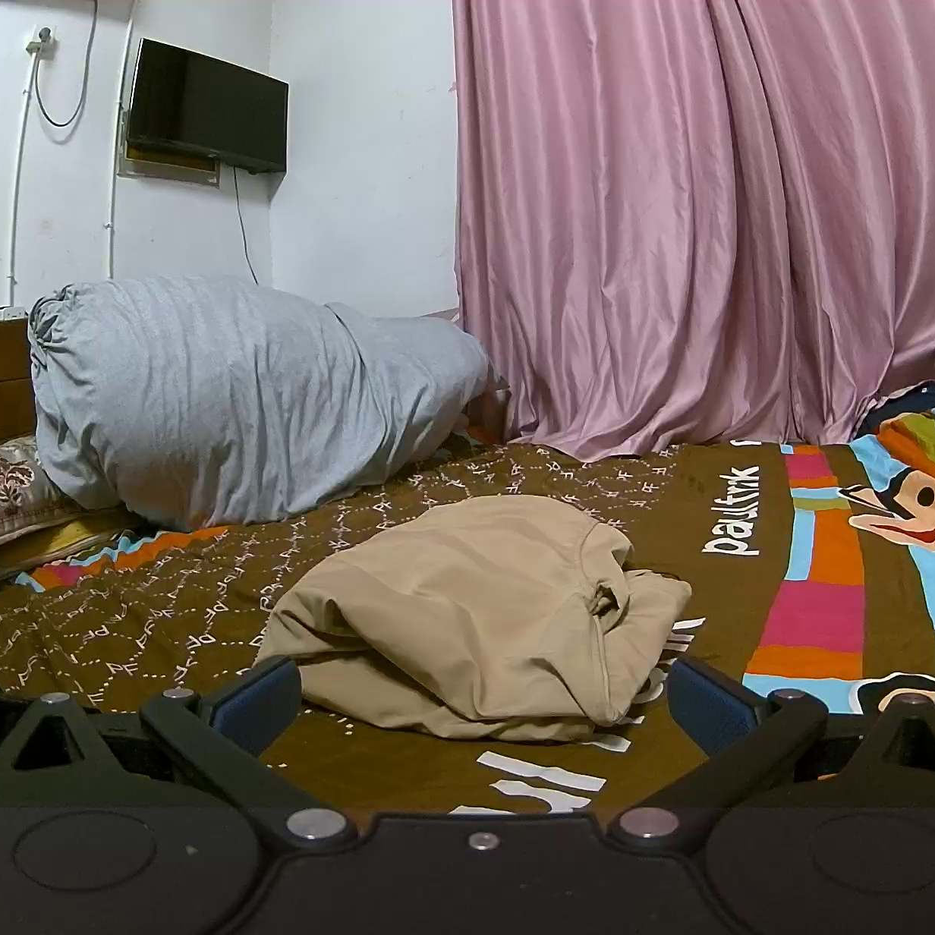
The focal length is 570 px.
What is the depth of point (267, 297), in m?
1.036
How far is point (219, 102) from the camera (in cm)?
138.9
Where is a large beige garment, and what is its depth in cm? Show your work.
Pixel: (500, 618)
Edge pixels: (275, 607), (672, 624)
Apparent size = sqrt((672 - 275)^2 + (624 - 607)^2) = 397 px
Real size ≈ 26.0 cm
Depth = focal length * real size / apparent size = 570 * 26.0 / 397 = 37.3 cm
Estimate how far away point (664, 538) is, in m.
0.668
